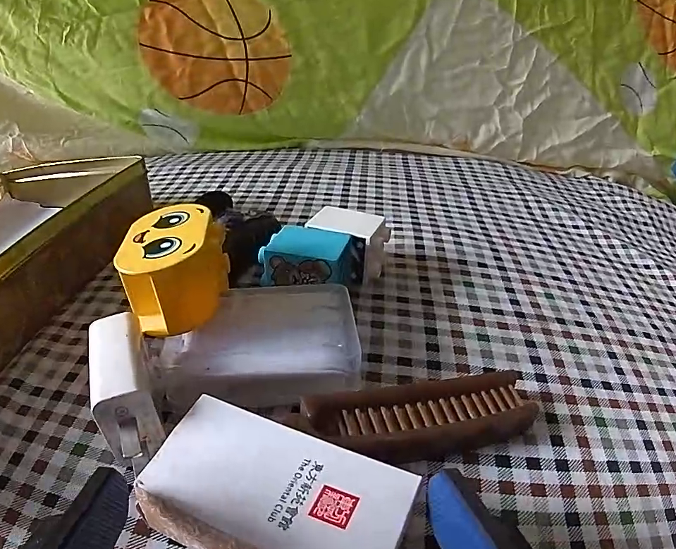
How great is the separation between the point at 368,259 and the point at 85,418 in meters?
0.162

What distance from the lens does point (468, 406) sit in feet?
0.508

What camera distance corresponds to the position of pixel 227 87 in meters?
0.407

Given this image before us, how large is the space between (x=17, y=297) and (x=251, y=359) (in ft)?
0.458

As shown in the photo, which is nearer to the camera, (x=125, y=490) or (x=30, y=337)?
(x=125, y=490)

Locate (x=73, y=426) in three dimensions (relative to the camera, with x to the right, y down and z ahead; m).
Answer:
(-0.109, 0.060, 0.146)

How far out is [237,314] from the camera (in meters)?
0.175

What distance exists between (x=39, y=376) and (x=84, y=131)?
38.8 cm

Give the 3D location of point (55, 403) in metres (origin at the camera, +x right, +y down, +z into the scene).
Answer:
(-0.124, 0.053, 0.155)

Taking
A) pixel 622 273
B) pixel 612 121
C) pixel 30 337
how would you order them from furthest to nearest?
pixel 612 121, pixel 622 273, pixel 30 337

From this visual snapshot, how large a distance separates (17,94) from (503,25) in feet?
1.810

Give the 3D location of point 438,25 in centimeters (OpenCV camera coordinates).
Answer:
(10.8, -25.7, 38.3)

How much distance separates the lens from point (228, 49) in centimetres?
38.8

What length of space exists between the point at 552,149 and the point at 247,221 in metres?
0.384

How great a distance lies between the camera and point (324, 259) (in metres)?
0.206

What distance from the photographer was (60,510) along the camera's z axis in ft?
0.369

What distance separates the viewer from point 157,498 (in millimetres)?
101

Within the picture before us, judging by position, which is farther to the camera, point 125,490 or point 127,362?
point 127,362

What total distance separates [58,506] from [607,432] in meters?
0.228

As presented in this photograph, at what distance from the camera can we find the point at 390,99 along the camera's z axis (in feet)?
1.402

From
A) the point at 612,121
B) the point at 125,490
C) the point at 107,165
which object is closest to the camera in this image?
the point at 125,490

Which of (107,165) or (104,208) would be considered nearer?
(104,208)

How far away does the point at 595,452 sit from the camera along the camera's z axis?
0.488 feet
